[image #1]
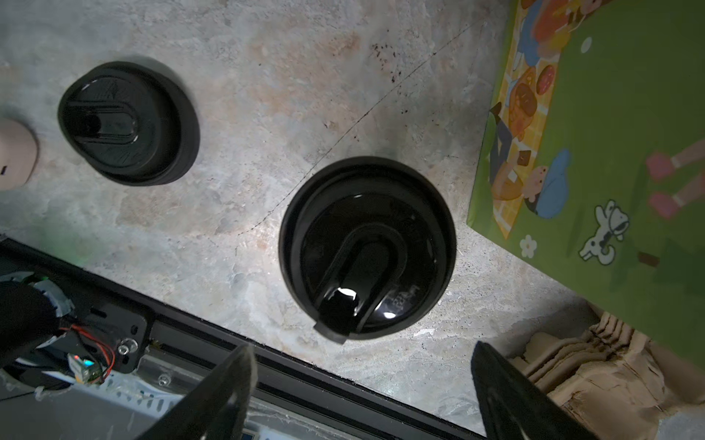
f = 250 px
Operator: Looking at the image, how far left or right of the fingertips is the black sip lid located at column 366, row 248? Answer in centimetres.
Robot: 0.3 centimetres right
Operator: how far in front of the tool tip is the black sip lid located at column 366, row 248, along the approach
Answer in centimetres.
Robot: approx. 2.9 centimetres
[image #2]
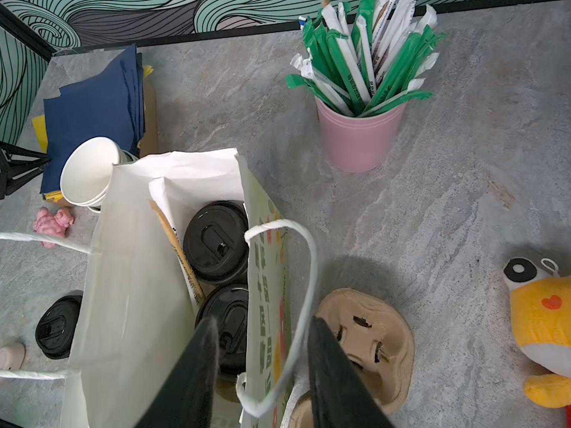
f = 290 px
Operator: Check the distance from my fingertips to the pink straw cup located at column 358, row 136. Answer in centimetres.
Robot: approx. 29.1 centimetres
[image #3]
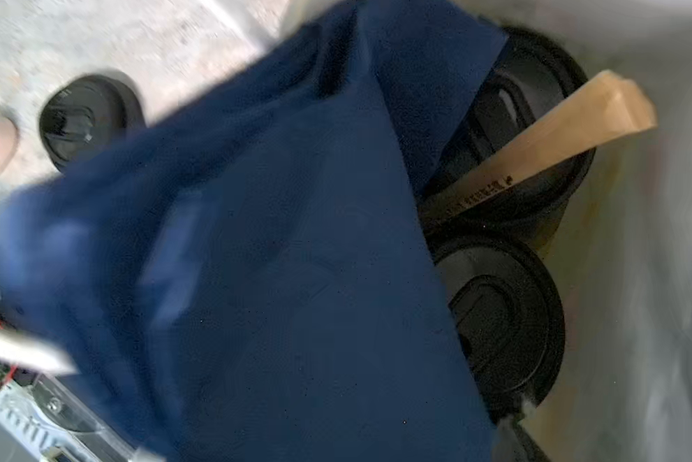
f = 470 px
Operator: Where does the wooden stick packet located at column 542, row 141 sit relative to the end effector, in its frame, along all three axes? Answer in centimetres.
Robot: 5.5 centimetres right, 3.8 centimetres up, 6.1 centimetres forward
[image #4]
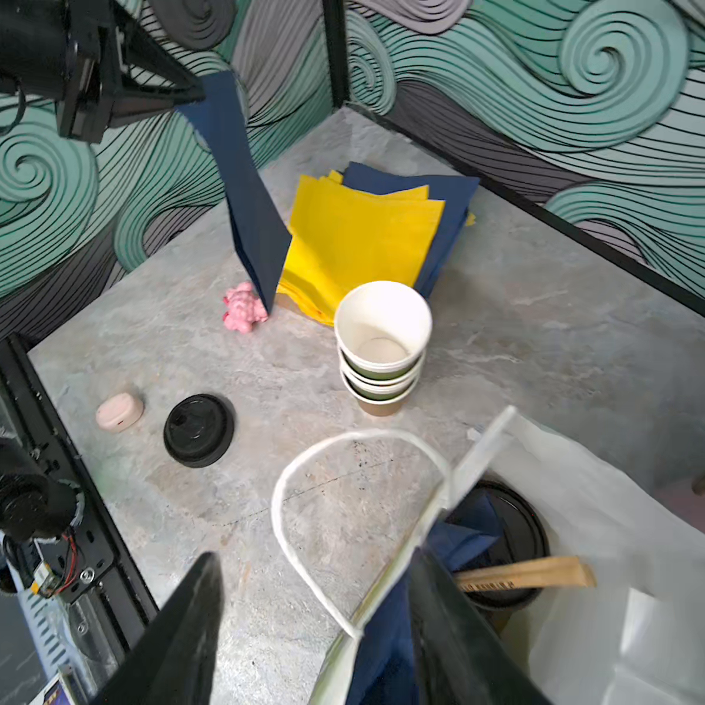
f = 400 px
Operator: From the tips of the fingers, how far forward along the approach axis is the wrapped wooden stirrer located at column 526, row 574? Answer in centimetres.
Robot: approx. 8.9 centimetres
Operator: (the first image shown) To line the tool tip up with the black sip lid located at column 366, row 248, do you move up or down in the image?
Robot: up
